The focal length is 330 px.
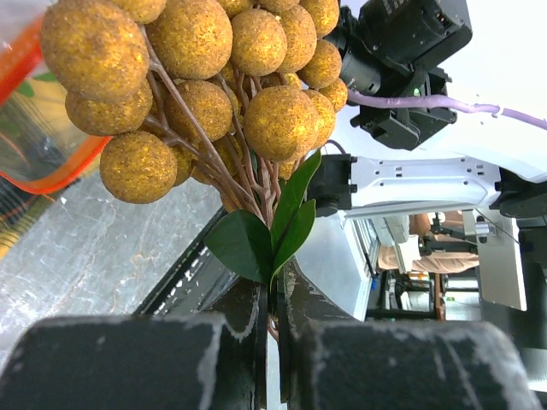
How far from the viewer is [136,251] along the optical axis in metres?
0.333

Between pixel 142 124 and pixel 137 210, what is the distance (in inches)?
9.81

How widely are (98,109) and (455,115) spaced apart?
31.0 cm

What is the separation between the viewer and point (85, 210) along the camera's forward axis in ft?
0.959

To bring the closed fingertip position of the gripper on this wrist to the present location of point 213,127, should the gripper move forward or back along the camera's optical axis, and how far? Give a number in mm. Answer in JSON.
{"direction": "back", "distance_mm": 27}

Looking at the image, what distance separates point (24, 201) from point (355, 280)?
0.835 metres

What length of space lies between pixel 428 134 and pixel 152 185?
289mm

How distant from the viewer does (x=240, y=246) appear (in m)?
0.108

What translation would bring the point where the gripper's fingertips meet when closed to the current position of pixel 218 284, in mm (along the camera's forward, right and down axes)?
(284, -76, 86)

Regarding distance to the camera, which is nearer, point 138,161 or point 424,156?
point 138,161

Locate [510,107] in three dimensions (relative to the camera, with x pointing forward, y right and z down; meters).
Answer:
(0.342, 0.240, -0.101)

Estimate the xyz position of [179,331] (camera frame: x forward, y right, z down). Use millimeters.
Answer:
(33, -10, 13)

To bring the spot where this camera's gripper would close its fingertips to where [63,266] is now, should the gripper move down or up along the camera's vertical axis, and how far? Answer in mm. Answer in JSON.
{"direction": "down", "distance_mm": 32}

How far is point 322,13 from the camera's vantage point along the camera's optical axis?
0.496ft

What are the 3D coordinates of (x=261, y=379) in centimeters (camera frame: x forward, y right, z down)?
(6.2, -0.3, 3.3)

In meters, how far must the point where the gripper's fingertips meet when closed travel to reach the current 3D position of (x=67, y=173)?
0.209

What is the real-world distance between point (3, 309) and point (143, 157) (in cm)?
21.7

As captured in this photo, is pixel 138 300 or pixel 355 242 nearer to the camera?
pixel 138 300

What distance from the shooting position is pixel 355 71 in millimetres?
266

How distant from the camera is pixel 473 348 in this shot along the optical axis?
3.2cm

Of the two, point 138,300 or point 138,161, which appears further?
point 138,300

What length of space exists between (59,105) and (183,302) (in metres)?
0.233

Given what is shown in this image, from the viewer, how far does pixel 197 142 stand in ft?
0.404

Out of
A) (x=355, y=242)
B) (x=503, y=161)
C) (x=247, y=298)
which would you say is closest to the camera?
(x=247, y=298)

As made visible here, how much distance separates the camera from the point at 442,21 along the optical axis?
22.0 centimetres

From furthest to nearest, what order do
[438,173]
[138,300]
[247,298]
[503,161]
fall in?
[438,173]
[503,161]
[138,300]
[247,298]

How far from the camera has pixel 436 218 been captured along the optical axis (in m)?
1.315
